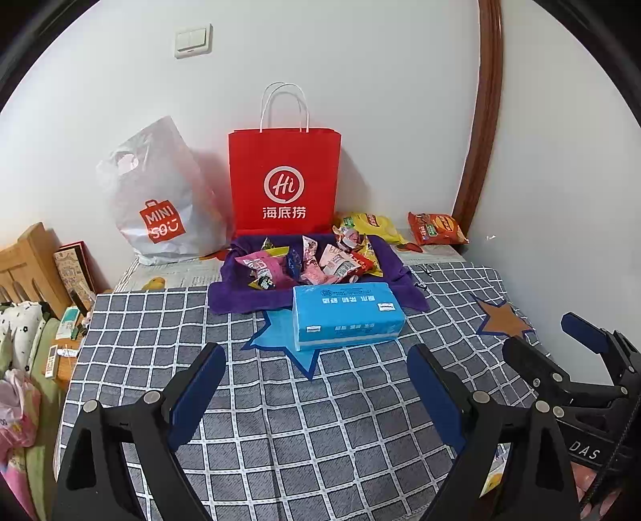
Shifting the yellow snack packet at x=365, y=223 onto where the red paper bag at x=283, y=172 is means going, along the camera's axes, 20 cm left, 8 cm up and 14 cm back.
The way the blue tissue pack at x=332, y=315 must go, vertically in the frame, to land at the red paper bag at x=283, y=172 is up.
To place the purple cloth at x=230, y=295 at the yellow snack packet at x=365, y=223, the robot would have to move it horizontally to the right in the image.
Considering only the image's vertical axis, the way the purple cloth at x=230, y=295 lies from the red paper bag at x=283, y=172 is down.
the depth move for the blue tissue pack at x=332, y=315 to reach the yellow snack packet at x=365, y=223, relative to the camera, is farther
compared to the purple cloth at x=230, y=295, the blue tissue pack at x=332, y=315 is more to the right in this shot.
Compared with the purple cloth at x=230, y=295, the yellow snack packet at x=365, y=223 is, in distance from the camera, farther.
